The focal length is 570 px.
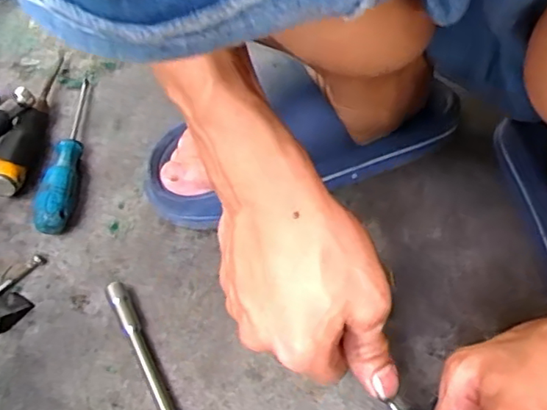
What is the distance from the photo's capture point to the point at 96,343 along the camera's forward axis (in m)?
0.378

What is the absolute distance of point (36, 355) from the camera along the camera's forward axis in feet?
1.222

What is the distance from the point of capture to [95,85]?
1.866 ft

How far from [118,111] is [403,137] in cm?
27.0

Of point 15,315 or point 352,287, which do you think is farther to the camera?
point 15,315

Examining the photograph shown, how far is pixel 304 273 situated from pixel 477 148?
1.008 ft

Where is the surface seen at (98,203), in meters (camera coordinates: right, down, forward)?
(-0.144, -0.002, 0.463)

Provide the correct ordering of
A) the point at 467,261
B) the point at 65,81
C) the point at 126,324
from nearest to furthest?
1. the point at 126,324
2. the point at 467,261
3. the point at 65,81

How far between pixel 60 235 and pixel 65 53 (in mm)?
255

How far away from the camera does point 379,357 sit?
302 millimetres

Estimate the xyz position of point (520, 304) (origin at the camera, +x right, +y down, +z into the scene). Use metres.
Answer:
(0.172, 0.069, 0.401)

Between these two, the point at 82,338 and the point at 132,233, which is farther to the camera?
the point at 132,233

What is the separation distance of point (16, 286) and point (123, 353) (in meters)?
0.100

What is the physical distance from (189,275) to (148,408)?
4.06 inches

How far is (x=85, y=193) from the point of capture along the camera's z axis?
468 millimetres

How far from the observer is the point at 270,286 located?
281mm

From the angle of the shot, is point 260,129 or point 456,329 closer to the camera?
point 260,129

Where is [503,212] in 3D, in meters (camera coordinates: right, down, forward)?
(0.182, 0.006, 0.457)

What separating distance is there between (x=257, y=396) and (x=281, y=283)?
0.111 metres

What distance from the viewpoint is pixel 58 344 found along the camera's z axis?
377mm

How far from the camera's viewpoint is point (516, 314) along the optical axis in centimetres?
39.9

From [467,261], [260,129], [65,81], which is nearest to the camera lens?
[260,129]

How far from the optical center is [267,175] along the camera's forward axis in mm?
275
